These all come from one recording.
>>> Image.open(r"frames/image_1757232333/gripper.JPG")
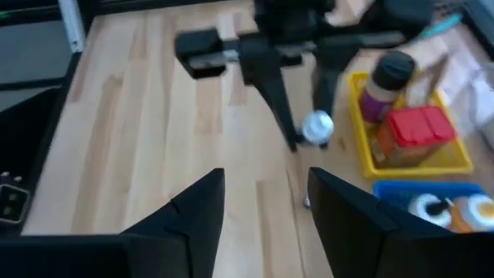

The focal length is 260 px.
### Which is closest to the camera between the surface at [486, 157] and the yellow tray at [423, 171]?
The yellow tray at [423, 171]

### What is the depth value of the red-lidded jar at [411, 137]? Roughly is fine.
28 centimeters

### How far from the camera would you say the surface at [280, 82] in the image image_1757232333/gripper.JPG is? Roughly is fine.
19 centimeters

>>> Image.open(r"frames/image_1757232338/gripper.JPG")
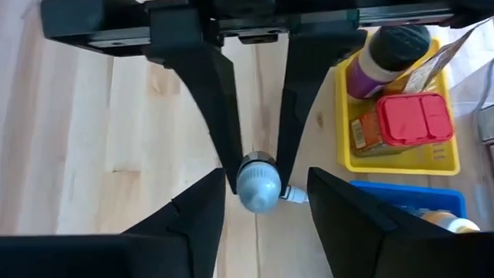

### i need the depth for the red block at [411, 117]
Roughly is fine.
24 centimeters

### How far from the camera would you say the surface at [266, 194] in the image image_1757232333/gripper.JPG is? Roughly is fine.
35 centimeters

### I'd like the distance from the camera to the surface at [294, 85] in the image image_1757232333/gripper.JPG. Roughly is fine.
44 centimeters

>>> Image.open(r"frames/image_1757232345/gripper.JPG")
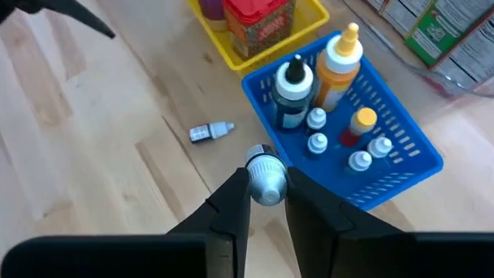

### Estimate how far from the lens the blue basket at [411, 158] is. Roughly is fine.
24 centimeters

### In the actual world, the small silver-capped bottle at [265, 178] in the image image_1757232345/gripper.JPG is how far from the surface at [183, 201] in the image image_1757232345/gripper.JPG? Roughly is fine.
20 centimeters

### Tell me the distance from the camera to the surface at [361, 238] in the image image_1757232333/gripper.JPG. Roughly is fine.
7 centimeters

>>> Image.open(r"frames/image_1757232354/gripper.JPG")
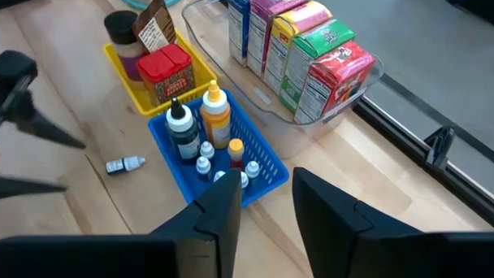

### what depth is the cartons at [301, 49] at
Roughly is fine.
31 centimeters

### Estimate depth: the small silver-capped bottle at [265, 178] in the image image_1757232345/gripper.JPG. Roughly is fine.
10 centimeters

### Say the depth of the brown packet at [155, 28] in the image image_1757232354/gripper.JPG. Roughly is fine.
36 centimeters

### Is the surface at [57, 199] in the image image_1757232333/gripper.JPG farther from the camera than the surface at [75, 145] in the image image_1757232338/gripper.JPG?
Yes

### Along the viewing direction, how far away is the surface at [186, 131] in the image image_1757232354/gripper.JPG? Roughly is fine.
29 centimeters

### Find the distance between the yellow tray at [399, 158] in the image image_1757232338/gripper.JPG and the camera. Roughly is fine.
30 centimeters

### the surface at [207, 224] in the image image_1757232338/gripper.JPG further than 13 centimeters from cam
No

